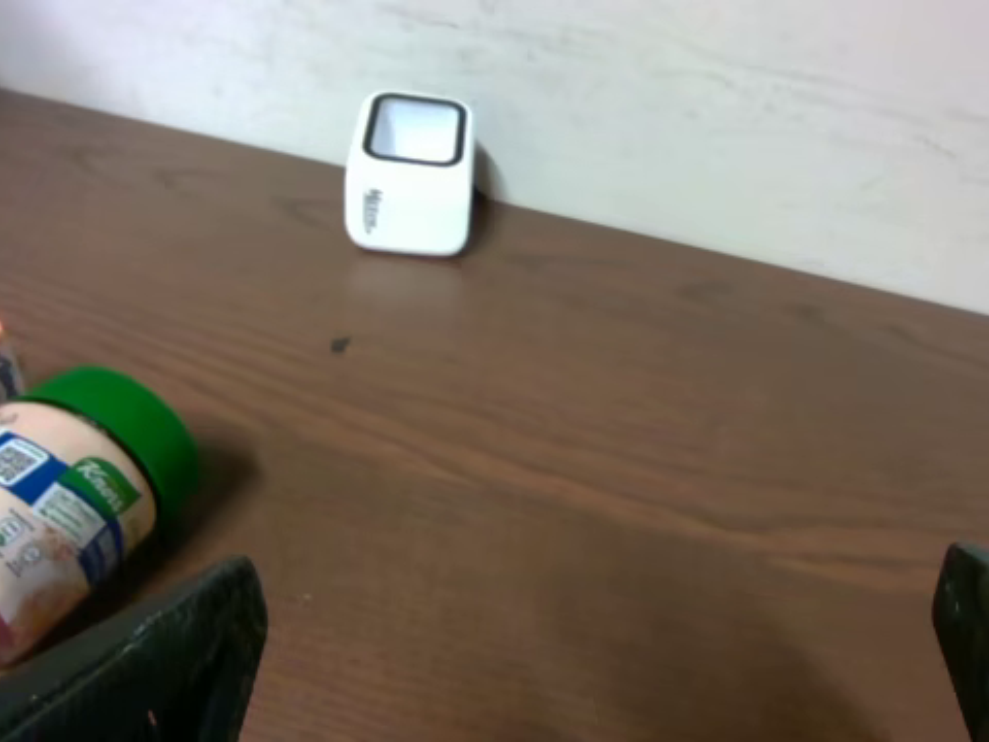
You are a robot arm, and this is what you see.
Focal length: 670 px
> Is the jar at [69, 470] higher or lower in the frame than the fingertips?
Higher.
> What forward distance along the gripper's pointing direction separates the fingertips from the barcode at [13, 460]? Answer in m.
Around 0.101 m.
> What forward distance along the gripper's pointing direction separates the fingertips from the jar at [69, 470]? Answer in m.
Around 0.107 m.
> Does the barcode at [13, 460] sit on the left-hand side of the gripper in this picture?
Yes.
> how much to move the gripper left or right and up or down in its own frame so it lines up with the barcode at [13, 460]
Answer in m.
0.178 m left and 0.040 m down.
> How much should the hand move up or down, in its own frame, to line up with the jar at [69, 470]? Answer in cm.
4.8 cm down.
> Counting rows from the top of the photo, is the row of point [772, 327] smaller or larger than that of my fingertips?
Smaller.
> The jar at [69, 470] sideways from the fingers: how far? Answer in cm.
16.8 cm left.
